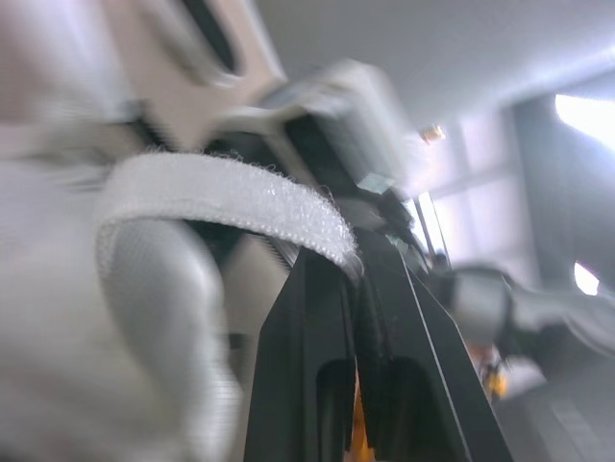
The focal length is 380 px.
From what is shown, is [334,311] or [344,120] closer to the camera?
[334,311]

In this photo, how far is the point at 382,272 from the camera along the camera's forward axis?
2.71 inches

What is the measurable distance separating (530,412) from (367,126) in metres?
0.257

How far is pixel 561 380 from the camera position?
0.281m

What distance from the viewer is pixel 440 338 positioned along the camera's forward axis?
0.202 ft

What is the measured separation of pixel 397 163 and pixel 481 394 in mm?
100

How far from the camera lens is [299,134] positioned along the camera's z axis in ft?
0.493

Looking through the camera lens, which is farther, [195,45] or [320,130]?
[195,45]

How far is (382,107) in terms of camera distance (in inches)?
5.38

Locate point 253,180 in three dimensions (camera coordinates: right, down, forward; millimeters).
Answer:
(-11, -9, 70)

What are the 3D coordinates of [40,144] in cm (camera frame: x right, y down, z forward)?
(-11.0, -3.4, 15.2)

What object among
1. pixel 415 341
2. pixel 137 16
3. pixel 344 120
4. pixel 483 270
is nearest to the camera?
pixel 415 341

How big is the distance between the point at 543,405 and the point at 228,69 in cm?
38.0

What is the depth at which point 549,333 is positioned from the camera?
313mm

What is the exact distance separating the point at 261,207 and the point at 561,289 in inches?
14.49

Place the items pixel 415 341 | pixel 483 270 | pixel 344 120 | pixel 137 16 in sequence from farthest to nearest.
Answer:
pixel 483 270
pixel 137 16
pixel 344 120
pixel 415 341

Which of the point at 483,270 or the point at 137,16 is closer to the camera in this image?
the point at 137,16

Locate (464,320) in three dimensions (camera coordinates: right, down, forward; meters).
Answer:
(0.139, 0.083, 0.339)

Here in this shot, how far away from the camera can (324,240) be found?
0.071 m

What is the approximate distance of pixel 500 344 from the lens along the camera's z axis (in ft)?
1.080

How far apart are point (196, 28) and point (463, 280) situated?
0.318 meters

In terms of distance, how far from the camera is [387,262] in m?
0.071

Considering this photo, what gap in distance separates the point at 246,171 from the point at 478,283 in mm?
327
